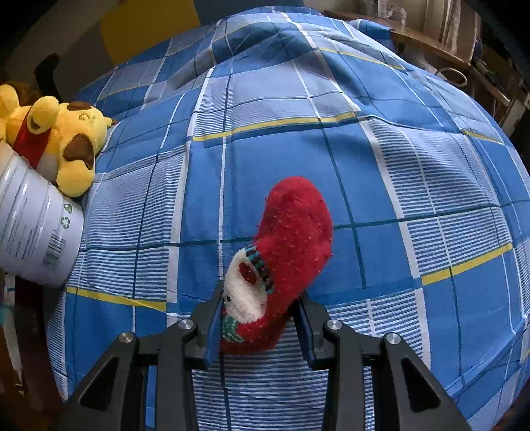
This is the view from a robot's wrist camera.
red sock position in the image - column 285, row 255
